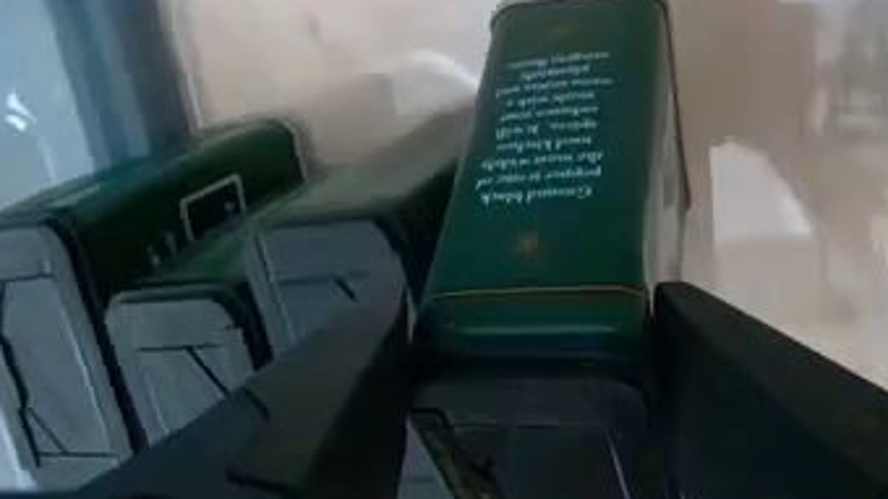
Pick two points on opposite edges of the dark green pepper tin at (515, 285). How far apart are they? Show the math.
Physical size ≈ 2.8 cm
Endpoints: (424, 287), (659, 282)
Apparent size = √((659 - 424)² + (287 - 282)²) = 235 px
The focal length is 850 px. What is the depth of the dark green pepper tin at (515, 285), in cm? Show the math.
Distance = focal length · physical size / apparent size = 850 · 2.8 / 235 = 10.1 cm
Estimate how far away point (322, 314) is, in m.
0.132
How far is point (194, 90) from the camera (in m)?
0.227
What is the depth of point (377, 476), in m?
0.079
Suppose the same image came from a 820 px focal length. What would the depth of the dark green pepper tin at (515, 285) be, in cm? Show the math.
Distance = focal length · physical size / apparent size = 820 · 2.8 / 235 = 9.8 cm
